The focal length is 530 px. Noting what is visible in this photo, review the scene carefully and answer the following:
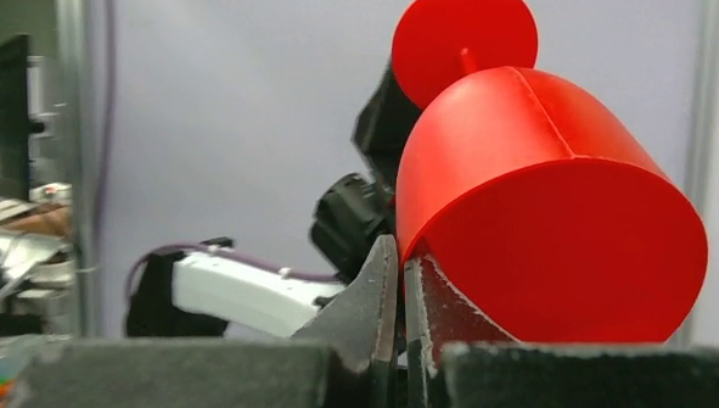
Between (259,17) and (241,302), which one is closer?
(241,302)

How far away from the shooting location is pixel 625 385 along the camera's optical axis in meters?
0.032

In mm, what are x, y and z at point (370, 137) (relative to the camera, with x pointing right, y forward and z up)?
(8, 346, 44)

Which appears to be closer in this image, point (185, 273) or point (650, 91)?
point (185, 273)

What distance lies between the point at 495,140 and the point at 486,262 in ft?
0.095

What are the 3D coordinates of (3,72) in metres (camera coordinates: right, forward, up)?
(-0.439, 0.686, 0.164)

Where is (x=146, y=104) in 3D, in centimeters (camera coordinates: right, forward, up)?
(-32.1, 82.6, 15.3)

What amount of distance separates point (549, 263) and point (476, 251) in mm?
18

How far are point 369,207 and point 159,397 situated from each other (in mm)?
386

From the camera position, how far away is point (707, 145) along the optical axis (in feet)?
2.791

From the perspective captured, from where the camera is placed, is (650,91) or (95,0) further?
(650,91)

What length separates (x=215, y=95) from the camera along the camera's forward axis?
2.715 feet

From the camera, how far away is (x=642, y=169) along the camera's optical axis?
0.362ft

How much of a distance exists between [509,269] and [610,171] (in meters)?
0.033

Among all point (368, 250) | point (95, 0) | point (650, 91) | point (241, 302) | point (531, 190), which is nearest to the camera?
point (531, 190)

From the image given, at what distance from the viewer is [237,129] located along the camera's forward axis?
0.837m

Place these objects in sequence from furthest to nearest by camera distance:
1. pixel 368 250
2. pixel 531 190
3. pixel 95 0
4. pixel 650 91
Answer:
pixel 650 91
pixel 95 0
pixel 368 250
pixel 531 190

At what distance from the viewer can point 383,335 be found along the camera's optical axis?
81 mm

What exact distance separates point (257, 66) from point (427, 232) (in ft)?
2.483

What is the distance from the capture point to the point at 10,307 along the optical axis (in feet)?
2.510

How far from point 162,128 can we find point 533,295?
79.6cm

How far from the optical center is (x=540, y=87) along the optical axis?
0.462 feet

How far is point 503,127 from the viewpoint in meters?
0.126
